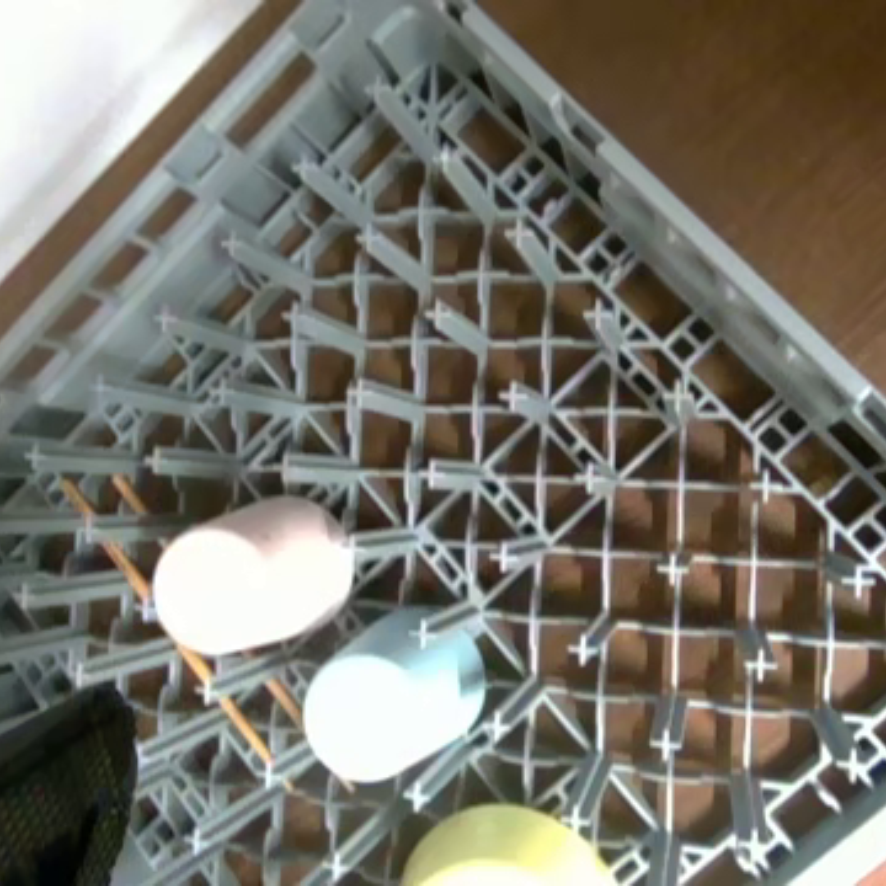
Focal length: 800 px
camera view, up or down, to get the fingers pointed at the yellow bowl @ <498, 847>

down

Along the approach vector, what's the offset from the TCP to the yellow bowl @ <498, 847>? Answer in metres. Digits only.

0.18

